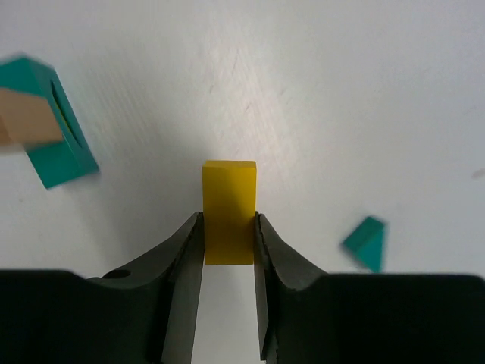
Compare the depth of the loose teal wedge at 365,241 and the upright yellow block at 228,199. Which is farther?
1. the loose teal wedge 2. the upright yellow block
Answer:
1.
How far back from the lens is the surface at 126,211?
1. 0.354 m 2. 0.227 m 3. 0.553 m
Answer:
2.
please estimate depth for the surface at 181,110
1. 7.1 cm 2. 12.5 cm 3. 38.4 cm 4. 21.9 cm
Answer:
4.
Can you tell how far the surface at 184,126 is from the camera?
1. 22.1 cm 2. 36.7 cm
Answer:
1.
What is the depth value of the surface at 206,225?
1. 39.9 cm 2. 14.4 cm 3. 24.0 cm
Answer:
2.
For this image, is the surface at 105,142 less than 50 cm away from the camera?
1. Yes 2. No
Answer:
1.
